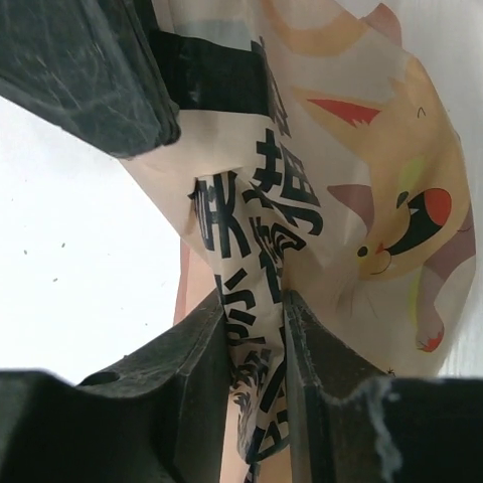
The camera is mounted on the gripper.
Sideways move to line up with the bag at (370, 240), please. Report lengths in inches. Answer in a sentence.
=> The lateral offset of the bag from the gripper fingertips is 1.6 inches right.
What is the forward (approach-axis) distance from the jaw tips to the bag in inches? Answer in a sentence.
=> Depth-wise, along the approach, the bag lies in front of the fingers by 1.1 inches.
